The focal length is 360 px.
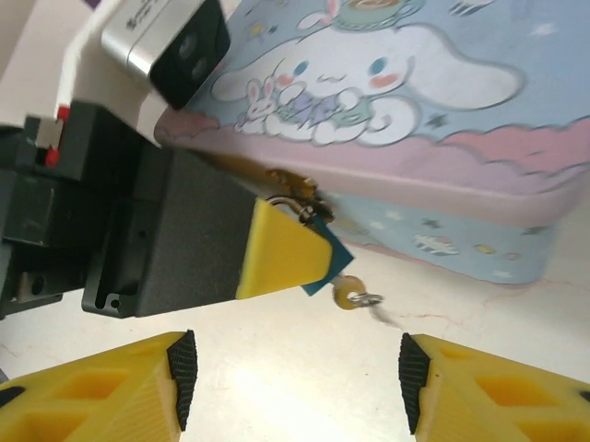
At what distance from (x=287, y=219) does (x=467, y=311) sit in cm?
12.1

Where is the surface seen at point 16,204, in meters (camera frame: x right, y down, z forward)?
(-0.075, -0.004, 0.097)

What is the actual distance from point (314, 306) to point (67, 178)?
16.3cm

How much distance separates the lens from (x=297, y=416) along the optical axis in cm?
21.7

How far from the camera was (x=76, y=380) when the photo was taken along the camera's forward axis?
69 millimetres

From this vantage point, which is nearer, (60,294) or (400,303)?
(60,294)

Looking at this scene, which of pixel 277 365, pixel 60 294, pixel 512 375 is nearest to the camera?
pixel 512 375

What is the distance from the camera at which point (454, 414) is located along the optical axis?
0.211ft

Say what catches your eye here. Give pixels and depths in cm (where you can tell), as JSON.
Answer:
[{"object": "key", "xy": [355, 296]}, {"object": "padlock", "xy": [338, 256], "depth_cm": 14.5}]

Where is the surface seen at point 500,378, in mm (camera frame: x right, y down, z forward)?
(41, 31, 70)

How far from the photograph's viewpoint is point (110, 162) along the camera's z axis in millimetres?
111

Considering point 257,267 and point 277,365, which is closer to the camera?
point 257,267

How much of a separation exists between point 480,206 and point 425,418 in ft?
0.181

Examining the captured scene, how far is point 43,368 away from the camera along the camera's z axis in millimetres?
339

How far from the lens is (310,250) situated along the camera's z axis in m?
0.136

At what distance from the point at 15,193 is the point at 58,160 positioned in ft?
0.046

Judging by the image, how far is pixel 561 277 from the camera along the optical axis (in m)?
0.173

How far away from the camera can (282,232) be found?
5.01 inches
